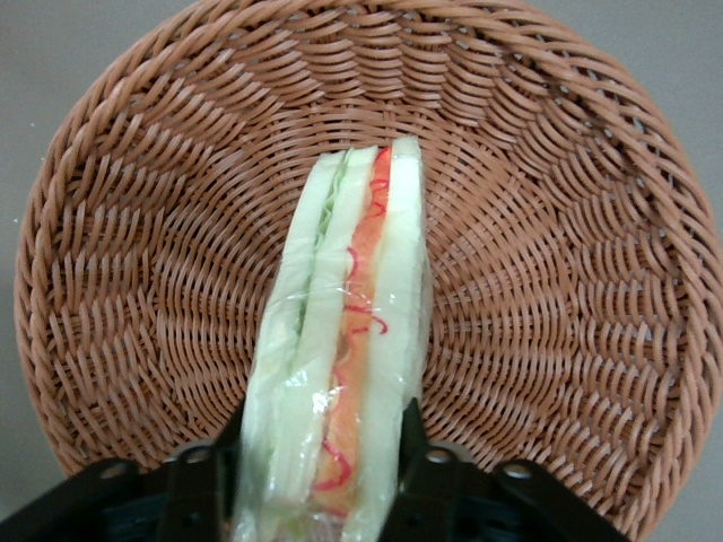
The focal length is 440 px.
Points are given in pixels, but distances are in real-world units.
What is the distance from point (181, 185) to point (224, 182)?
21 mm

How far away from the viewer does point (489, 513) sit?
0.102 meters

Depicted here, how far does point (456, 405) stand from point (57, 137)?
0.215 meters

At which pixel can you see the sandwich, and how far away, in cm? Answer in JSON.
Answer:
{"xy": [345, 351], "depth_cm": 13.6}

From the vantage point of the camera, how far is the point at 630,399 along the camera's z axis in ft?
0.618

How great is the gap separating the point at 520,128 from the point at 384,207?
72 millimetres

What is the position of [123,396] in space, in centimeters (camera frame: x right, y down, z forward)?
(-12.3, 6.2, 22.3)

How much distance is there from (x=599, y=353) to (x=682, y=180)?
0.280ft

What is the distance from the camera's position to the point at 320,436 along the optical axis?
0.412 feet

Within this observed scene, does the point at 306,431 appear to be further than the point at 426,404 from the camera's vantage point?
No

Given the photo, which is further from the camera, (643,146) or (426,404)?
(426,404)

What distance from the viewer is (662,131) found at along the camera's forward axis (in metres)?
0.152

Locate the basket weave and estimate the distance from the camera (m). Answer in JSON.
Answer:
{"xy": [541, 226], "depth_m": 0.204}

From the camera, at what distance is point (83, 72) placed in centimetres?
22.2

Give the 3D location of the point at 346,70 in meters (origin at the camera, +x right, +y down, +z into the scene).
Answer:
(-0.008, -0.088, 0.187)

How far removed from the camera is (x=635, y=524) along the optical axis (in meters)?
0.179

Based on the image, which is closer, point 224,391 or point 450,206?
point 450,206

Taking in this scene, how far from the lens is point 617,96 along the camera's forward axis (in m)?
0.152

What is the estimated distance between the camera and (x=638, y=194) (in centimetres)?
16.2
